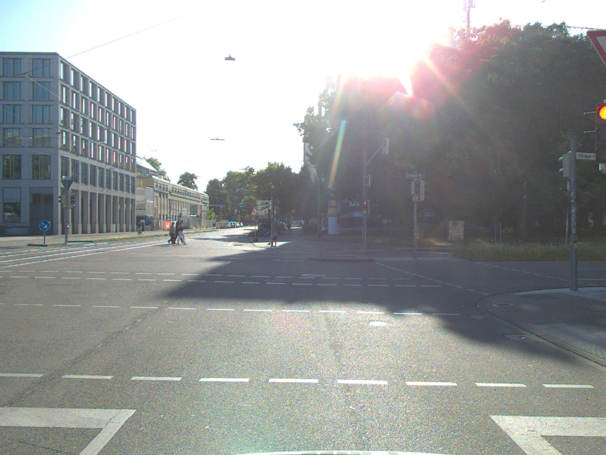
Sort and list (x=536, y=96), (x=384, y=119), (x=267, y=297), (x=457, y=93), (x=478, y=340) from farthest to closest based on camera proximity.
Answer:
(x=384, y=119), (x=457, y=93), (x=536, y=96), (x=267, y=297), (x=478, y=340)

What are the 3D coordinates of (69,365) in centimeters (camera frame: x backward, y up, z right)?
(-680, -144, -256)

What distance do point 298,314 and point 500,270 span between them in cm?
1139

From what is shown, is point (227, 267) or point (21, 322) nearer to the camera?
point (21, 322)

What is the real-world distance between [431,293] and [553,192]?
30.4 m

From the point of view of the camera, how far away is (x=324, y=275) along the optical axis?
18800 millimetres

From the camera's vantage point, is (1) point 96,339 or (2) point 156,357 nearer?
(2) point 156,357

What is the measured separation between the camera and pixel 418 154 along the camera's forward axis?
42800mm

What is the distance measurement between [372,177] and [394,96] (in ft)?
18.8

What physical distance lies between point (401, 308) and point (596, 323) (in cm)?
352

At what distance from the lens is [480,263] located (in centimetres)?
2285

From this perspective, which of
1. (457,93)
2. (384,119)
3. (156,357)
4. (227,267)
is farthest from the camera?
(384,119)

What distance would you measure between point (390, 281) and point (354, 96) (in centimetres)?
3399

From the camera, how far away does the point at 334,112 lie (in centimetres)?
5000

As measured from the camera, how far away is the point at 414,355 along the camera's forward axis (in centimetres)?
772

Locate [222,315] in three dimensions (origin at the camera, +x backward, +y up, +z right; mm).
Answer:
(-10622, -1447, -1386)

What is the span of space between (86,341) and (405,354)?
4.15m

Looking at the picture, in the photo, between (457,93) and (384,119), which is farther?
(384,119)

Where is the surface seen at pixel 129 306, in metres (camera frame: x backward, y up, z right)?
(-11.52, -1.40, -3.24)

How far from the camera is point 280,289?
15.1 m

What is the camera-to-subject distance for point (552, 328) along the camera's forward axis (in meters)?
9.61

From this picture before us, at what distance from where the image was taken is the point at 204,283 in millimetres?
15971

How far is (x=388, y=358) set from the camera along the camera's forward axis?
749 centimetres
